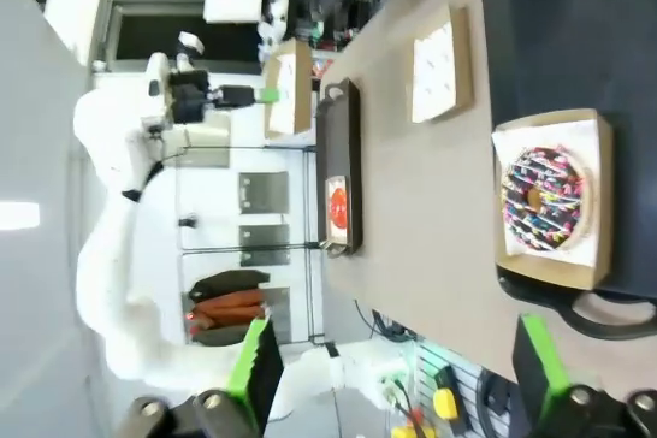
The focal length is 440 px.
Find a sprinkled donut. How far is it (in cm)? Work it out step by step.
Position in the image: (542, 183)
Opposite edges: (542, 147), (542, 250)
Apparent span = 250 - 147 = 103 px
Actual span ≈ 9.2 cm
Distance = focal length × actual span / apparent span = 440 × 9.2 / 103 = 39.3 cm
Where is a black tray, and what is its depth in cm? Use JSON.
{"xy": [610, 15], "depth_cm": 32.1}
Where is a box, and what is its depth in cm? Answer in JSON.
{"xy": [290, 65], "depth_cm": 60.4}
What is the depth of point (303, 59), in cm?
59.1
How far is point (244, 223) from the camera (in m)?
4.099
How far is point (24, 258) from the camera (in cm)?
224.9
